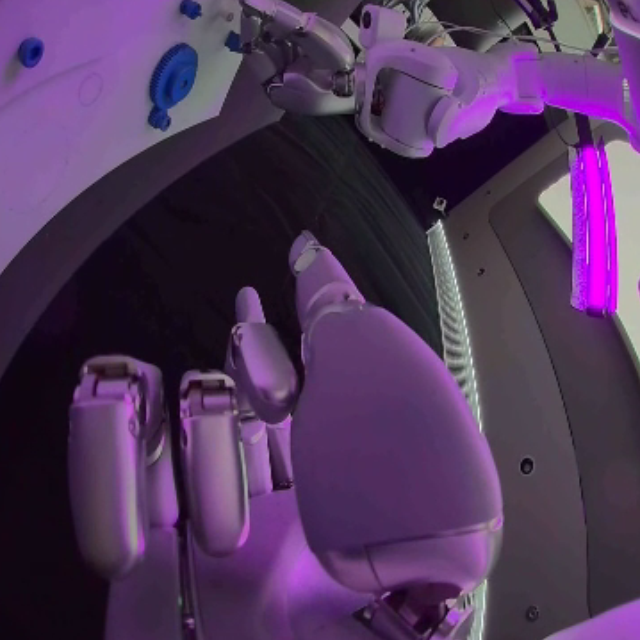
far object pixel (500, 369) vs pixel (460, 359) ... Pixel (460, 359).
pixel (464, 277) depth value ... 6.5 feet.
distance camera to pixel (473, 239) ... 6.8 feet.
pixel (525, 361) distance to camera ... 4.0 feet.
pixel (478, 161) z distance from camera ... 7.2 feet.
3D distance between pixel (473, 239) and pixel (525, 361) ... 4.0 feet.
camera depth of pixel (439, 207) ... 8.6 feet.
